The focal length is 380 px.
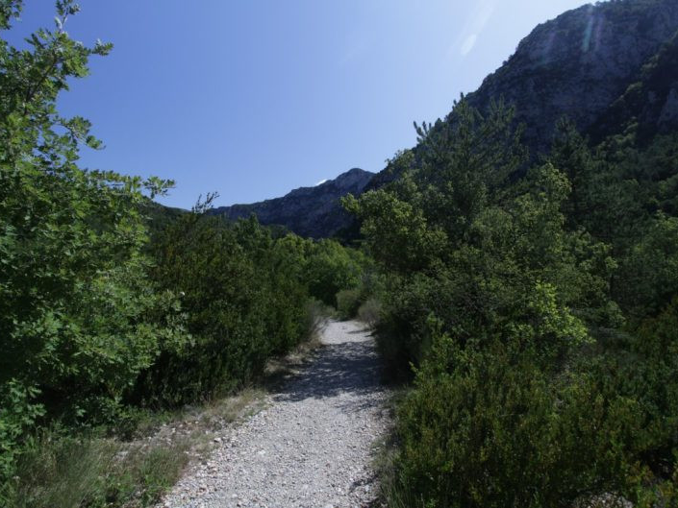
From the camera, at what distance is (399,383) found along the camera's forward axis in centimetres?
815

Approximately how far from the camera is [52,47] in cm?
310

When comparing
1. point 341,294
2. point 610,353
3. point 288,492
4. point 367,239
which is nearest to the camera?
point 288,492

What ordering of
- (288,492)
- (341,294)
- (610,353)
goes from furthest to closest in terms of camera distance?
(341,294) > (610,353) > (288,492)

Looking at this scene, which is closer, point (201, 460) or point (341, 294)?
point (201, 460)

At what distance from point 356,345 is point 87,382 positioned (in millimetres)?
10739

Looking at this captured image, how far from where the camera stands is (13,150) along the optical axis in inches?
105

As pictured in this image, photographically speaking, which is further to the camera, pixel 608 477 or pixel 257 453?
pixel 257 453

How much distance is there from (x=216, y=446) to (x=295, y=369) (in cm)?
514

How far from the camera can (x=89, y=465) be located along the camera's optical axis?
3.71m

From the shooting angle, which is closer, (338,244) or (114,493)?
(114,493)

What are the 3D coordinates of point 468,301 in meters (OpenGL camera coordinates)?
(2.62, -0.95, -7.57)

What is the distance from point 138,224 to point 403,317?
6.85 metres

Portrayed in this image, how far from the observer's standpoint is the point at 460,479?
311 cm

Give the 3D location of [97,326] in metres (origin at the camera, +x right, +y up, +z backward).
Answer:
(-2.12, -0.64, -3.35)

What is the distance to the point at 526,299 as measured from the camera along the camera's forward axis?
23.5 feet

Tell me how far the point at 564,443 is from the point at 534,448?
0.73 feet

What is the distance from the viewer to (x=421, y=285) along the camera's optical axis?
838 centimetres

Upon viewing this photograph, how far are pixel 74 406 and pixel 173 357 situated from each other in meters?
2.08

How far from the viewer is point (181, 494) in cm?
404

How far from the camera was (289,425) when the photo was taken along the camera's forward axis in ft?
20.4

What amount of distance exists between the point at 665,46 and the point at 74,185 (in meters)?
98.0

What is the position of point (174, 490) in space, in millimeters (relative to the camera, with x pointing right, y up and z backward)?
(-1769, -2550, -4087)
